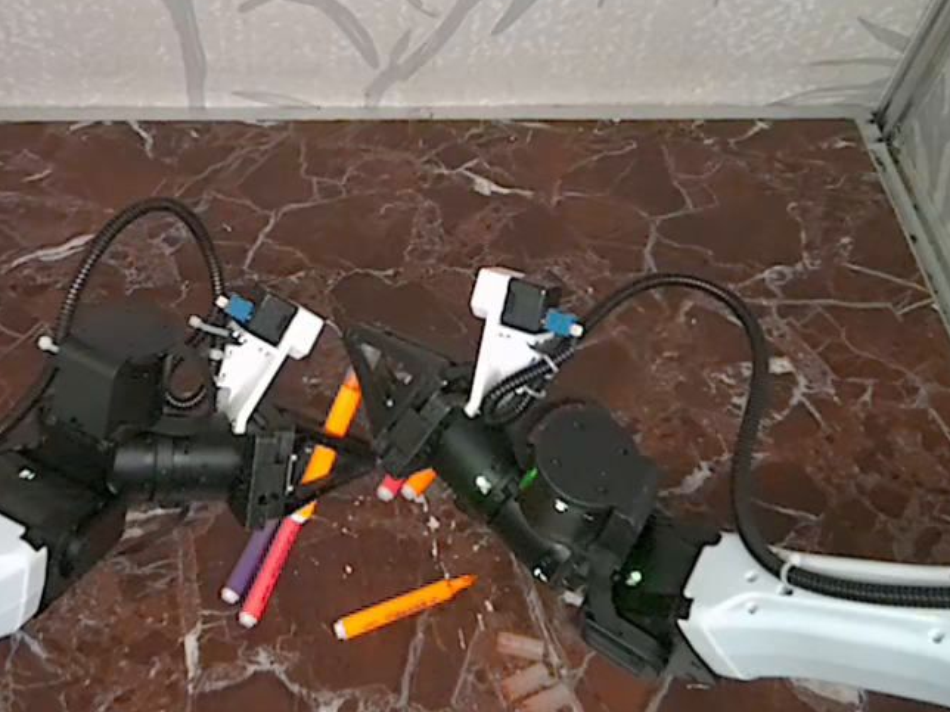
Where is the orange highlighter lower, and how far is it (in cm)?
(375, 613), 87.8 cm
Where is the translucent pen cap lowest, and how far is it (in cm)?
(531, 684), 84.0 cm
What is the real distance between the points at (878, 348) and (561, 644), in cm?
44.6
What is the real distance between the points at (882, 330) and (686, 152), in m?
0.277
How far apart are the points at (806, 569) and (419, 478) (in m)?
0.232
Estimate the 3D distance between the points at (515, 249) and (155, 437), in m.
0.547
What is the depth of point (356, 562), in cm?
90.4
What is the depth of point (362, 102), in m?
1.276
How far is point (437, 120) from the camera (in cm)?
125.6
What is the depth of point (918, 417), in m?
0.999
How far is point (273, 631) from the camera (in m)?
0.871
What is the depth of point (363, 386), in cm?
72.5
